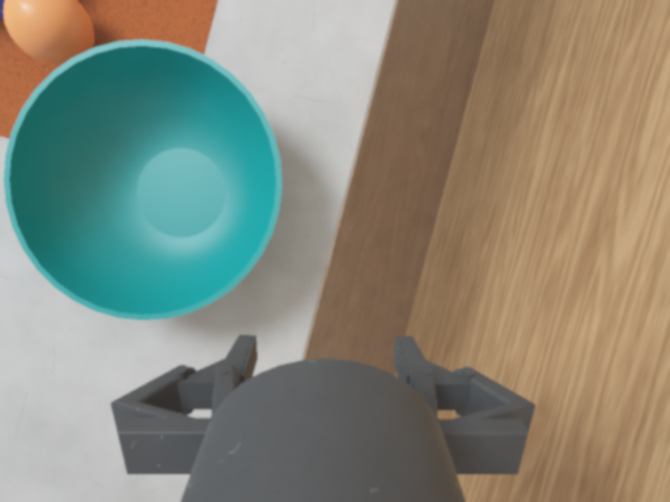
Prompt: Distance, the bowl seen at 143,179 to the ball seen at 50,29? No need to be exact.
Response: 9 centimeters

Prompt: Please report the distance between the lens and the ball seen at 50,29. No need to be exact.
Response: 21 centimeters

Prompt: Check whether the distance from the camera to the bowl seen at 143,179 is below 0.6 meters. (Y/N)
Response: Y

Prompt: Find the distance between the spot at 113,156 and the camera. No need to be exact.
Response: 24 centimeters

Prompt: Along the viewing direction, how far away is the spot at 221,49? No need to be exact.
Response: 25 centimeters

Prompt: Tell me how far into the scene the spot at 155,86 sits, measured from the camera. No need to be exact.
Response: 22 centimeters

